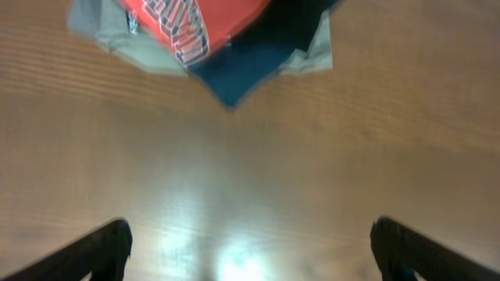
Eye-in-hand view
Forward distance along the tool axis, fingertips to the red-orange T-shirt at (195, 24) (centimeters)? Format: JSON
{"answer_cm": 19.2}
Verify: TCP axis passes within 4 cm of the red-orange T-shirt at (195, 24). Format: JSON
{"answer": false}
